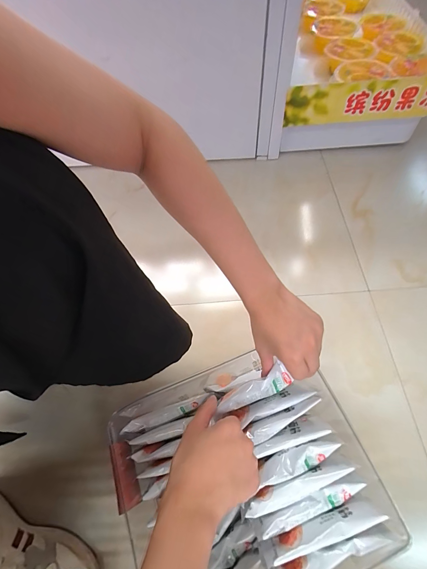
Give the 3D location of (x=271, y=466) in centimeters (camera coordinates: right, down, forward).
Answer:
(7.1, 21.8, 30.1)

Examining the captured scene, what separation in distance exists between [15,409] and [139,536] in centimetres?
29.8

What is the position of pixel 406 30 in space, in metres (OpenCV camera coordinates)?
(0.504, -0.651, 0.703)

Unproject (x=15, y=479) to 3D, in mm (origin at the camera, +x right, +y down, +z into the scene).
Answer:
(-309, 309, 427)

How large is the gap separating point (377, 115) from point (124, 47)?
1.978 ft

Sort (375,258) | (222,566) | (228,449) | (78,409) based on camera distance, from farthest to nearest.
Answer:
(375,258)
(78,409)
(222,566)
(228,449)

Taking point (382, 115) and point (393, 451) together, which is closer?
point (393, 451)

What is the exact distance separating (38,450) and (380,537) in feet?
1.652

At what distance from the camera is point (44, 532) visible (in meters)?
0.376

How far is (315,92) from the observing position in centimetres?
61.5

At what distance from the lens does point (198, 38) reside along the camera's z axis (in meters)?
0.579

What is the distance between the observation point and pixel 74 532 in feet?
1.253

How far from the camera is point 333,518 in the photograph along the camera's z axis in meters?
0.268

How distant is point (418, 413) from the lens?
0.427m

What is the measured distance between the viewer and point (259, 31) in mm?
504

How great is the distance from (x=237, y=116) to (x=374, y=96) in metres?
0.337

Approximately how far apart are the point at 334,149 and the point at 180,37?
0.452 metres

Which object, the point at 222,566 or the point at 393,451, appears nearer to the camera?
the point at 222,566

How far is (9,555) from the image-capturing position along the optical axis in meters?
0.320

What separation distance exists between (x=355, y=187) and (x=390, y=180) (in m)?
0.220

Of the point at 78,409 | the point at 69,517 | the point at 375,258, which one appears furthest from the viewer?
the point at 375,258

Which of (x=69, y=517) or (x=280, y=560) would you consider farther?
(x=69, y=517)

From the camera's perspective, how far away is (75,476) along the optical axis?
0.426 m
